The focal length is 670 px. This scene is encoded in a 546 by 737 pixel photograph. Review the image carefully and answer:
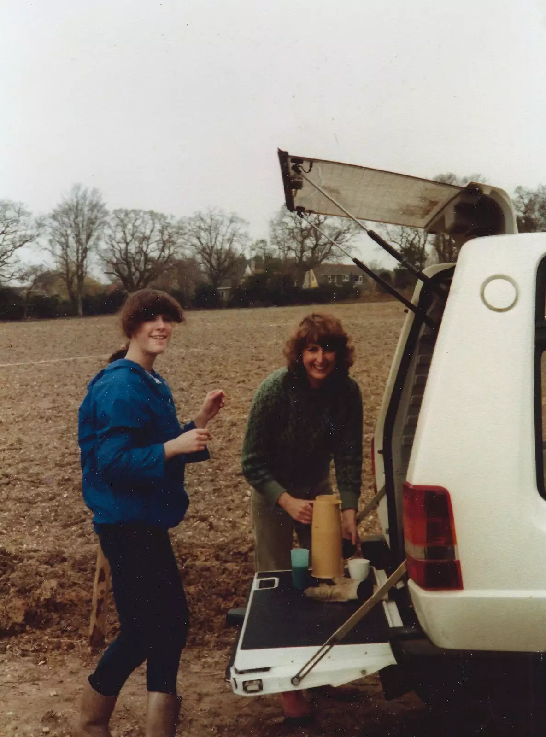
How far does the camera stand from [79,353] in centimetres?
1064

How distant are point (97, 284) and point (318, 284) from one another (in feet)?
11.7

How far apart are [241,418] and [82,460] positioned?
6774 mm

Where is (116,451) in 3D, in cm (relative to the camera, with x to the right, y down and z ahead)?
(-53, 28, 227)

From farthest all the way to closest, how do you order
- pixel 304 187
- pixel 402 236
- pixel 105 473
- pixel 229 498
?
pixel 229 498
pixel 402 236
pixel 304 187
pixel 105 473

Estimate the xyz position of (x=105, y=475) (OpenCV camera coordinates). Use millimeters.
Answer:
(-578, 368, 2312)

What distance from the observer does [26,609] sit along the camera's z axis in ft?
13.6

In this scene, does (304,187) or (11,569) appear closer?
(304,187)

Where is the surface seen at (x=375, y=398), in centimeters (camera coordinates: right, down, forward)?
(151, 44, 985)

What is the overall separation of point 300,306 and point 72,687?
8700mm

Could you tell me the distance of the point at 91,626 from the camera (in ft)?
12.4

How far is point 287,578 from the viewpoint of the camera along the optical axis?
2.96m

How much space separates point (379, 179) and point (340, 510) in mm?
1432

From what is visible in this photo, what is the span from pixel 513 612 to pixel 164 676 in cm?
126

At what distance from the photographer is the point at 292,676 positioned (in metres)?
2.09

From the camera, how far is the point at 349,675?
2098 mm

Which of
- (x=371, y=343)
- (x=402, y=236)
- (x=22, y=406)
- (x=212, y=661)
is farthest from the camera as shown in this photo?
(x=371, y=343)

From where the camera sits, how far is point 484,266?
1903 millimetres

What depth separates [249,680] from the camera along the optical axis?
2.10 metres

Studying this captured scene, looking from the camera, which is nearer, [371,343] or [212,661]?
[212,661]

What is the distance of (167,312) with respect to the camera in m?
2.61

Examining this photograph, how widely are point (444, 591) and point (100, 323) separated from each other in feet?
29.0

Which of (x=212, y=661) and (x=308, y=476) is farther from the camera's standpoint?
(x=212, y=661)
